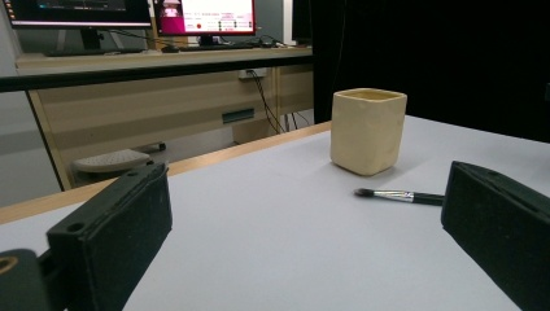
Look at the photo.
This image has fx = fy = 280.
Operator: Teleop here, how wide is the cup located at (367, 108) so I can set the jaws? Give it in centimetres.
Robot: About 9.6 centimetres across.
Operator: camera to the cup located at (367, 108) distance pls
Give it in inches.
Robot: 14.3 inches from the camera.
